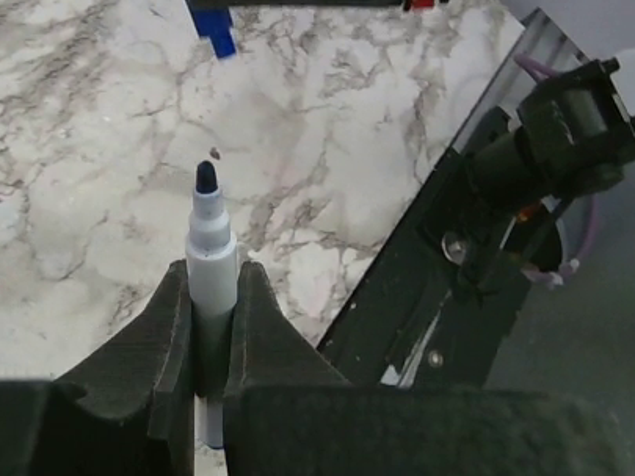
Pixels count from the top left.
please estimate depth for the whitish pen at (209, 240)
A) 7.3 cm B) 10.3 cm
B
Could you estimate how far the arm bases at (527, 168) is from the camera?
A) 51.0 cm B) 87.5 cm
A
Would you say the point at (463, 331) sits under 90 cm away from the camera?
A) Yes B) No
A
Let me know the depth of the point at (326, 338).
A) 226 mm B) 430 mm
B
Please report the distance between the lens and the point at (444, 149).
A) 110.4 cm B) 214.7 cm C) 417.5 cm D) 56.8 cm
D
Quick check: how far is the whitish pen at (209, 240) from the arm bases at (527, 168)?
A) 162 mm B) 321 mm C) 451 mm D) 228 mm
C
